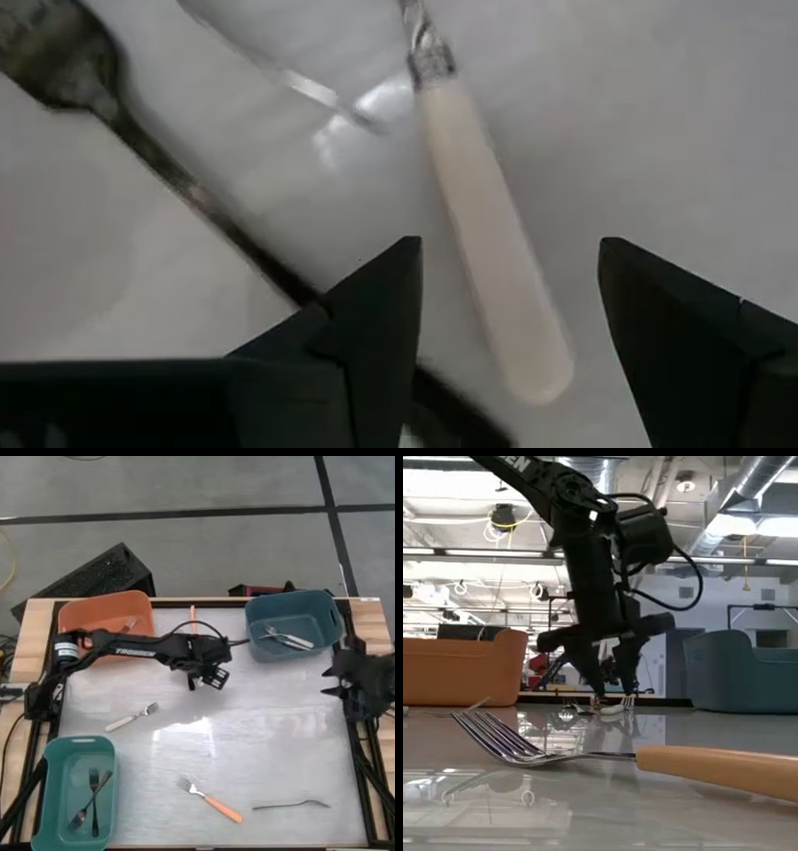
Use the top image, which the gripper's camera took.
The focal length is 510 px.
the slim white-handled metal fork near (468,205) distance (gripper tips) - 3.1cm
